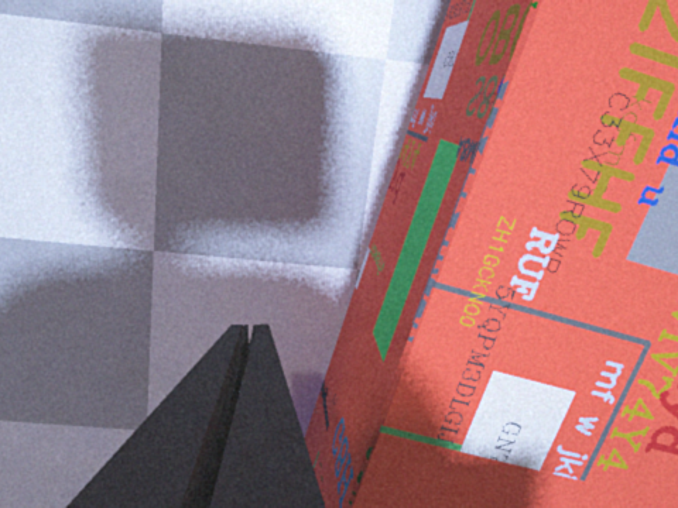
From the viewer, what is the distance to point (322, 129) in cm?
12.6

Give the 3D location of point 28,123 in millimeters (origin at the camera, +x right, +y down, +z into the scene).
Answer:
(-65, -27, 120)

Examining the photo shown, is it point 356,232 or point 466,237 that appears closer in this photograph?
point 466,237

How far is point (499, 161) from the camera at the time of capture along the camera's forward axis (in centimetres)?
8.2

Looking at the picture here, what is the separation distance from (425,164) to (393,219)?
1.6 cm

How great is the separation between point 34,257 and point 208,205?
41mm

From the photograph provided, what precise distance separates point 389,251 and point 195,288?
0.156 feet

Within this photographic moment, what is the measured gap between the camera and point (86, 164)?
123mm

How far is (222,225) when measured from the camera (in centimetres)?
13.0

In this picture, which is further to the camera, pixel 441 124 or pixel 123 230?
pixel 123 230

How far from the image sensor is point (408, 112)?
0.415 ft

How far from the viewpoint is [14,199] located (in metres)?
0.12

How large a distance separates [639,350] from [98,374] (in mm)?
113

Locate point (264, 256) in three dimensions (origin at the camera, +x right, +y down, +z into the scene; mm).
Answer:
(-17, 0, 133)

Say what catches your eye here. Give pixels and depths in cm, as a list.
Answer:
- box (564, 270): 8.7 cm

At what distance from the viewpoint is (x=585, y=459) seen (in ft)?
0.32

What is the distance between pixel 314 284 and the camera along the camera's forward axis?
0.14m
